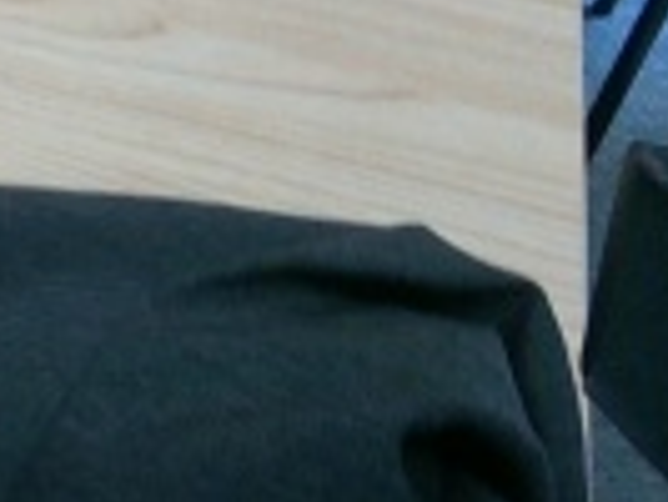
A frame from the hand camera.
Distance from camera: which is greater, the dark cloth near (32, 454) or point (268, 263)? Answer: point (268, 263)
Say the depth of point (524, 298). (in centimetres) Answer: 17.2 centimetres
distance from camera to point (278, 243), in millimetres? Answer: 181 millimetres
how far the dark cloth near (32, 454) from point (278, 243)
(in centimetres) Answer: 5.6 centimetres
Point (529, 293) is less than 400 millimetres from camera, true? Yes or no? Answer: yes
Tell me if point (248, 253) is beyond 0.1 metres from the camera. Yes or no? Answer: yes
